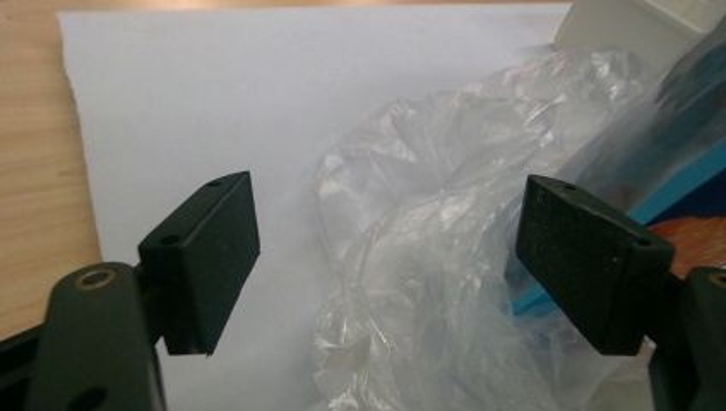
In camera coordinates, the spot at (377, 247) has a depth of 182 mm.
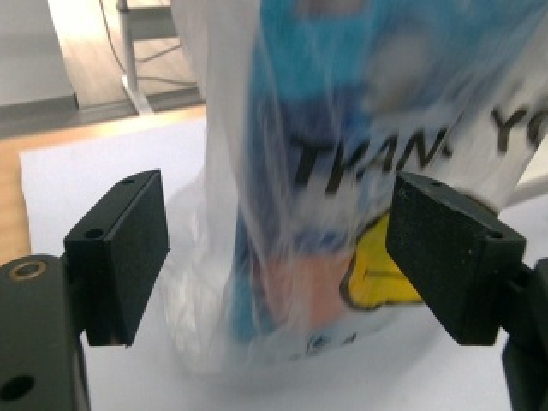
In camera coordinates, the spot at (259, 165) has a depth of 154 mm.
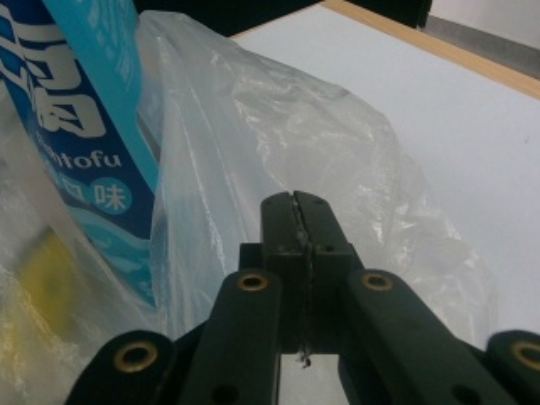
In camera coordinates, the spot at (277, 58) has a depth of 372 mm.
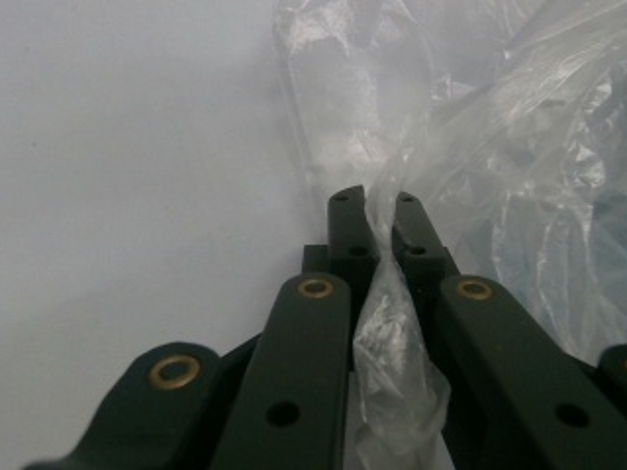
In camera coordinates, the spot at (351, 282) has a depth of 82 mm.
